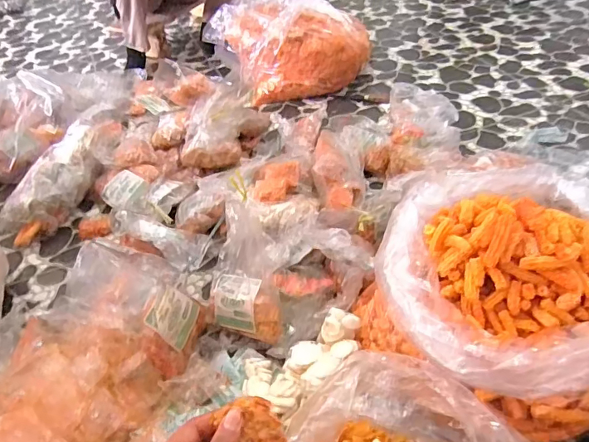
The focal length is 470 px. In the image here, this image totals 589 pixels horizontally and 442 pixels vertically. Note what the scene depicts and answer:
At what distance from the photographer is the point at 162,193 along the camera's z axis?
1.05 meters

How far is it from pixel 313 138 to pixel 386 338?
573 millimetres

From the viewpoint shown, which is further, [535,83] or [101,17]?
[101,17]

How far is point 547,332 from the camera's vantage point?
565mm

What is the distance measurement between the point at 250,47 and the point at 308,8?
21.2 cm

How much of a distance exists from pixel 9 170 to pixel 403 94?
1.10m

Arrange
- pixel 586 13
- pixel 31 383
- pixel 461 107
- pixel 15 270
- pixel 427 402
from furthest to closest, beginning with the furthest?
pixel 586 13 > pixel 461 107 > pixel 15 270 > pixel 31 383 > pixel 427 402

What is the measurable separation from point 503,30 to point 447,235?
4.465ft

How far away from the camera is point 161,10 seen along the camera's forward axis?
1.70 meters

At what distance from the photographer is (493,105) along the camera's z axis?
131.9 centimetres

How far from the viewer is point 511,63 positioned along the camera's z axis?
1482 millimetres

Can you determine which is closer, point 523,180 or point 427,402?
point 427,402

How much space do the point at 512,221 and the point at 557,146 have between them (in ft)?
2.39

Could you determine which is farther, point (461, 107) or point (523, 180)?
point (461, 107)

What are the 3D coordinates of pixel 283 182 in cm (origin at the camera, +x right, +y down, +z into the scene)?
(-2.2, -7.6, 90.5)

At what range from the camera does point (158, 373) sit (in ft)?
2.45

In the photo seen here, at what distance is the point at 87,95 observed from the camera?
56.17 inches

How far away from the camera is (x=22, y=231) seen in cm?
102.2

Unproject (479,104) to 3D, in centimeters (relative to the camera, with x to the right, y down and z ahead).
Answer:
(52.6, -33.0, 133.3)

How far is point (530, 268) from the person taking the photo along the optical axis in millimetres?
559

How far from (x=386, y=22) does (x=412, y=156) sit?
975mm

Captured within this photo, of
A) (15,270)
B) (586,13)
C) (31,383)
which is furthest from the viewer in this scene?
(586,13)

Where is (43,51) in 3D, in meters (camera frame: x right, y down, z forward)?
(-1.035, -0.701, 1.880)
